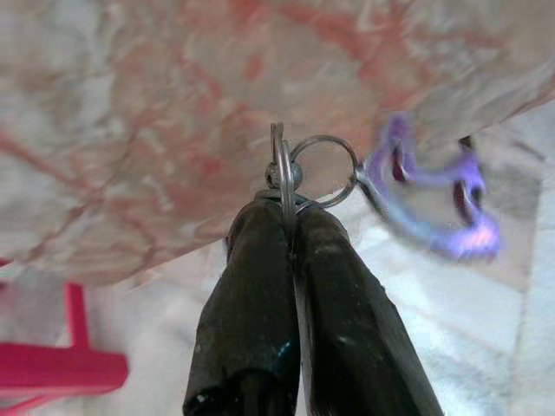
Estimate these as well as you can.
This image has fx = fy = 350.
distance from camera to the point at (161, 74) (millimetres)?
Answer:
Around 274 millimetres.
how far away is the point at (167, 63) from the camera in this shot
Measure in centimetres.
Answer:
Somewhere near 26.8 centimetres.
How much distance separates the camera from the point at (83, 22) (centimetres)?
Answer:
I'd estimate 22.5 centimetres.
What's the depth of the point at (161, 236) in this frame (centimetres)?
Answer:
I'd estimate 48.8 centimetres.
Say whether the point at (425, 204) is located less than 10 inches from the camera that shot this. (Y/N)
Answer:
N
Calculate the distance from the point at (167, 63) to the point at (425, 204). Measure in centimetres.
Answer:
About 62.9 centimetres.
